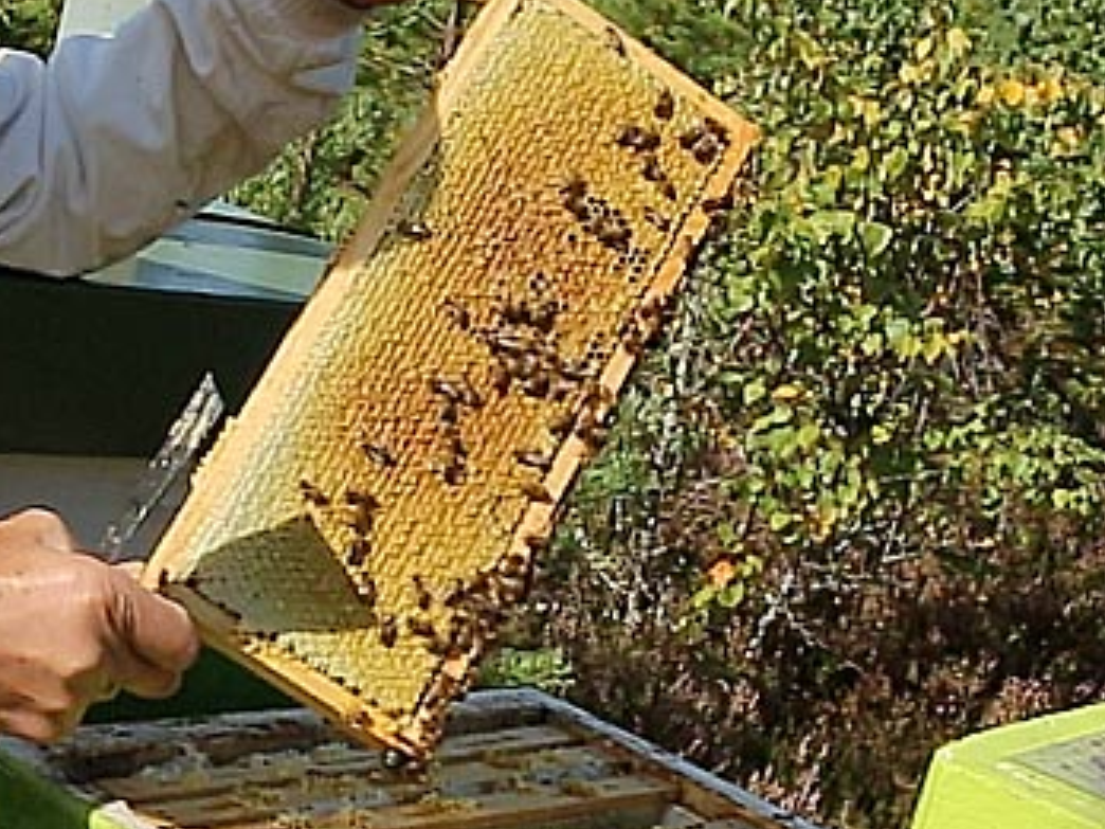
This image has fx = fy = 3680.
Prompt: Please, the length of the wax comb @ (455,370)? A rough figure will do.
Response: The actual length of the wax comb @ (455,370) is close to 0.3 m.

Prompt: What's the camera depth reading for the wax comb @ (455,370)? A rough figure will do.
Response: Measured from the camera, the wax comb @ (455,370) is 1.7 m away.

